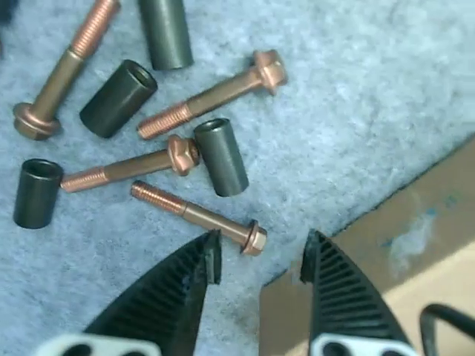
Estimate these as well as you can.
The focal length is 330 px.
real length of the dark sleeve: 3.7 cm
gripper opening for the dark sleeve: 1.7 cm
line length the cardboard box at (386, 222) to the dark sleeve at (220, 156): 8.6 cm
